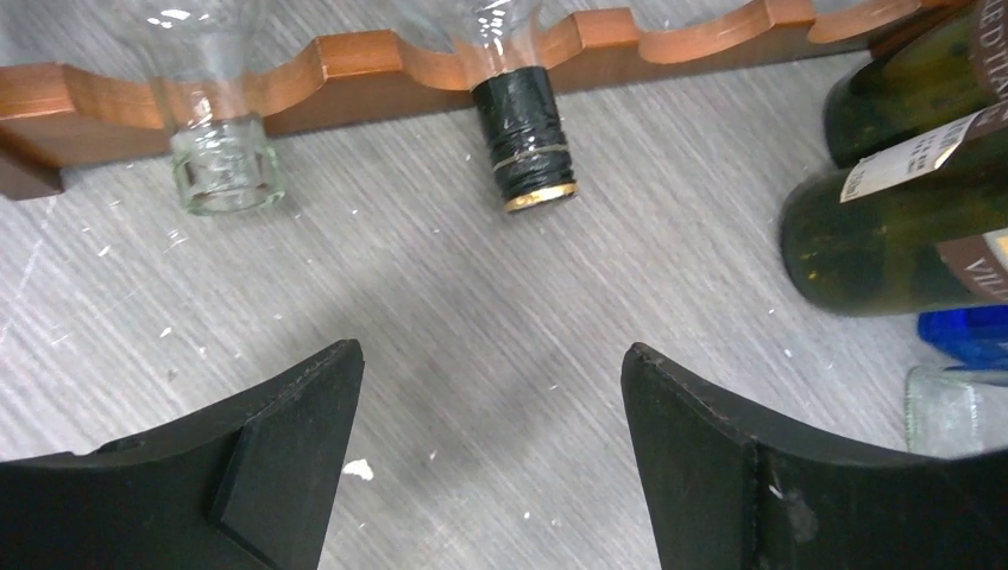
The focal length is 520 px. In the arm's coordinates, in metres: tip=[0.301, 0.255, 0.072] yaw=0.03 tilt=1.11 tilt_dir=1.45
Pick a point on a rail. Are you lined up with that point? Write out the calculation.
Rail: at (358, 61)
Spot straight below the gripper: (448, 366)
Gap right in the picture ≈ -0.041 m
Gap up in the picture ≈ 0.095 m
Picture right, in the arm's axes = (cos(yaw), sin(yaw)) = (cos(0.03), sin(0.03)) = (1.000, 0.030)
Picture up, in the arm's axes = (-sin(yaw), cos(yaw)) = (-0.030, 1.000)
Move = gap right · picture right + gap up · picture up = -0.041 · (1.000, 0.030) + 0.095 · (-0.030, 1.000) = (-0.044, 0.094) m
New position = tip + move = (0.301, 0.255) + (-0.044, 0.094) = (0.257, 0.349) m
Length of the move = √((-0.044)² + 0.094²) = 0.104 m
Lined up (within 0.02 m)? 0.104 ≥ 0.02, so no
